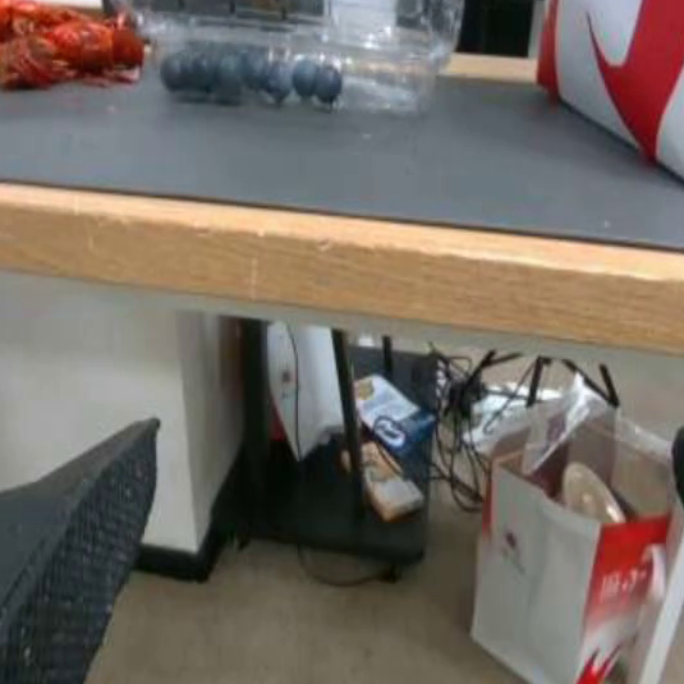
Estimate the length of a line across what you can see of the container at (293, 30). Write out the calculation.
True size ~ 20.2 cm
Opposite edges: (141, 30), (457, 30)
Size in pixels = 457 - 141 = 316 px
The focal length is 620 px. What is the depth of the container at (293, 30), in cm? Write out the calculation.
Depth = focal length * true size / size in pixels = 620 * 20.2 / 316 = 39.6 cm
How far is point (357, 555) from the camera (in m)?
1.239
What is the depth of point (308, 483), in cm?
133.1
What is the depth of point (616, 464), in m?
1.105
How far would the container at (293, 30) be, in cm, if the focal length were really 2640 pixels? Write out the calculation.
Depth = focal length * true size / size in pixels = 2640 * 20.2 / 316 = 168.8 cm
